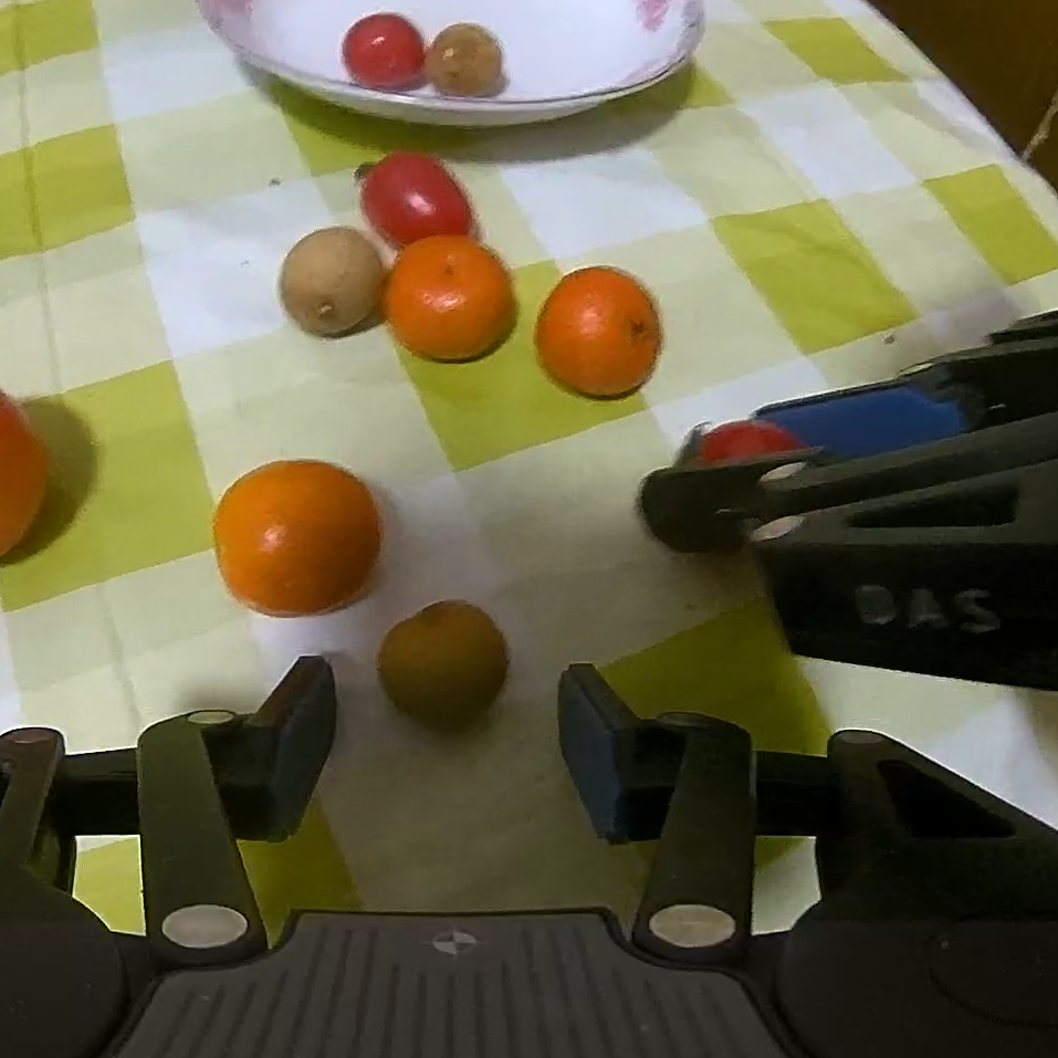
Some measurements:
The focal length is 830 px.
Compared to 2 inches, is the brown round fruit @ <330, 281> wider? Return a boolean.
false
Of the brown round fruit @ <330, 281> and the plate @ <587, 11>, which one is farther from the camera?
The plate is further away.
Quick check: how far is the plate @ <587, 11> from the brown round fruit @ <330, 281>?
That's roughly 7.5 inches.
